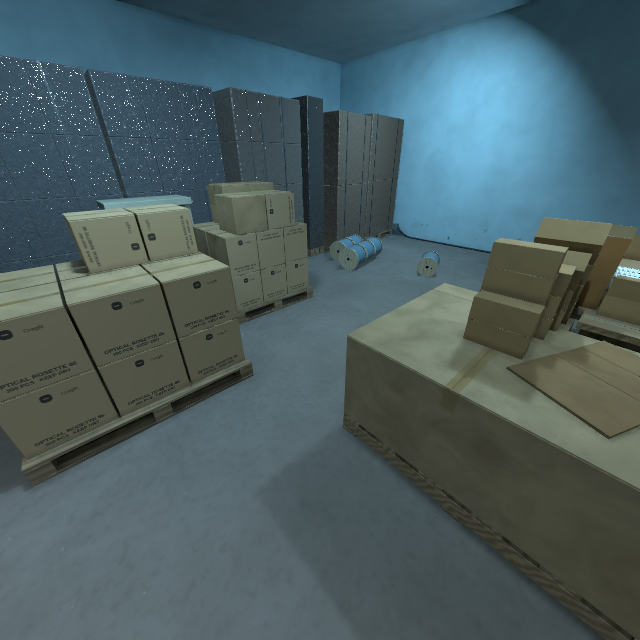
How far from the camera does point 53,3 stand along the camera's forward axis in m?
3.224

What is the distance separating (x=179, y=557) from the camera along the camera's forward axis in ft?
3.787

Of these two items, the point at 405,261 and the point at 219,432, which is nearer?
the point at 219,432

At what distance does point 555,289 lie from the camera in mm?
1234

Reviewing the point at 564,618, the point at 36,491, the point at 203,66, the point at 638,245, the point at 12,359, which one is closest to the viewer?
the point at 564,618

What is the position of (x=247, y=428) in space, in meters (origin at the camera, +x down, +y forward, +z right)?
(0.657, 1.714, -0.439)

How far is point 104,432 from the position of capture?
1550 millimetres

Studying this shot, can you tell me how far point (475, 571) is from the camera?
1.107 metres

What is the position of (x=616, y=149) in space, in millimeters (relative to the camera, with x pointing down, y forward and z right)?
(-2132, 3538, 3707)

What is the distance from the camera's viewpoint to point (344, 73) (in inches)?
231.76

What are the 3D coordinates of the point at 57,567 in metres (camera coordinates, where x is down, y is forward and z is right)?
(0.988, 1.129, -1.047)

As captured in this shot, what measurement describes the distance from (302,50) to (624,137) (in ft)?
16.850

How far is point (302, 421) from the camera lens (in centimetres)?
175.7

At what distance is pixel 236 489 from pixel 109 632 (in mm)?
576

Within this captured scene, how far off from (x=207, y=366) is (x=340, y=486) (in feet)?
3.669

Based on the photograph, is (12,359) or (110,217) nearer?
(12,359)

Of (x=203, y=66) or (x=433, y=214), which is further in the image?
(x=433, y=214)

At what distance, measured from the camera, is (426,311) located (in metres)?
1.604

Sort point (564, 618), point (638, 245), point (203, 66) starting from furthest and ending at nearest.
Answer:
point (203, 66) > point (638, 245) > point (564, 618)

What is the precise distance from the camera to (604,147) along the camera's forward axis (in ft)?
11.828

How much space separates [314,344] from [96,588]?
182.3cm

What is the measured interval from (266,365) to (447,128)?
5.159m

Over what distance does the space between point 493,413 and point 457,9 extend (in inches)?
216.03
